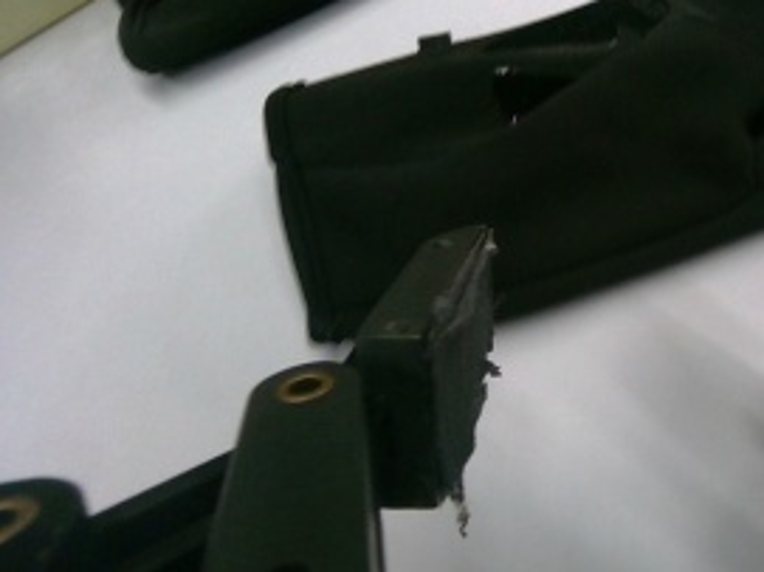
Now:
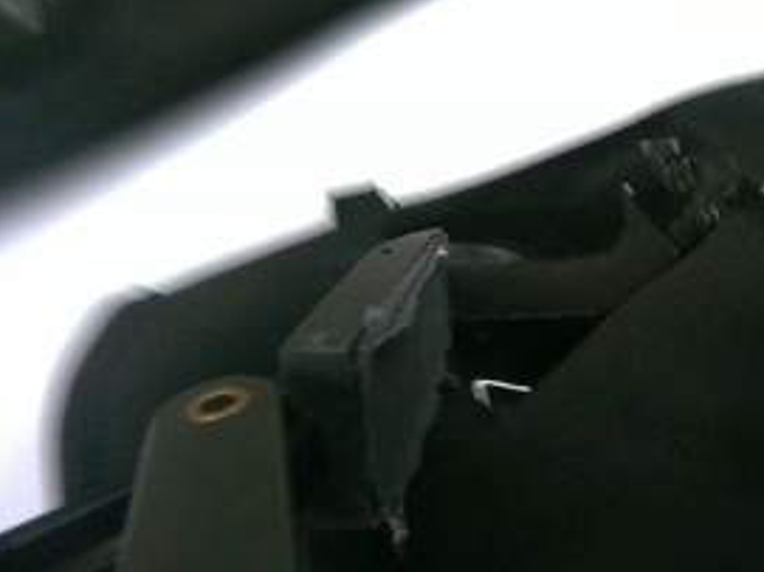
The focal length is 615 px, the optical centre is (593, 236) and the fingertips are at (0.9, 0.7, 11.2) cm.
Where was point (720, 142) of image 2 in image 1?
out of view
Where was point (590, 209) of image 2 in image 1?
[594, 29]
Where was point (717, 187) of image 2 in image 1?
[679, 15]
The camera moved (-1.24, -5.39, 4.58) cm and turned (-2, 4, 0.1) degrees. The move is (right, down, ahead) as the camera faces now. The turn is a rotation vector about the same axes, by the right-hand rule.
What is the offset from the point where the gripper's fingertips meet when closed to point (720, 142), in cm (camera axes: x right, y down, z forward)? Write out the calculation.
Match in image 1: out of view, so can't triangulate
Depth by eye: about 11.8 cm
Right of the camera = (x - centre x) * depth / focal length = (720 - 593) * 11.8 / 615 = 2.4 cm
Down from the camera = (y - centre y) * depth / focal length = (142 - 236) * 11.8 / 615 = -1.8 cm
Offset = (right, down, depth) - fingertips = (2.4, -1.8, 11.8) - (0.9, 0.7, 11.2) = (1.5, -2.5, 0.6) cm
Would closing now pinch that exact spot? no
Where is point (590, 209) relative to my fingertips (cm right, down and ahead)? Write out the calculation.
Match in image 1: (594, 29)
Lens distortion: small
Without the rotation = (594, 29) rotated by (2, -4, -0.1) degrees = (550, 4)
Shift in y = 4 - 209 = -205 px
Pixels from centre = 4 - 236 = -232 px
Depth = (focal length * move down - pixels from centre * move ahead) / shift = (615 * (-5.39) - (-232) * 4.58) / (-205) = (-3314.85 - (-1062.56)) / (-205) = -2252.29 / (-205) = 11.0 cm
Right of the camera = (x - centre x) * depth / focal length = (590 - 593) * 11.0 / 615 = -0.1 cm
Down from the camera = (y - centre y) * depth / focal length = (209 - 236) * 11.0 / 615 = -0.5 cm
Offset = (right, down, depth) - fingertips = (-0.1, -0.5, 11.0) - (0.9, 0.7, 11.2) = (-1.0, -1.2, -0.2) cm
Would closing now pinch that exact spot? maybe
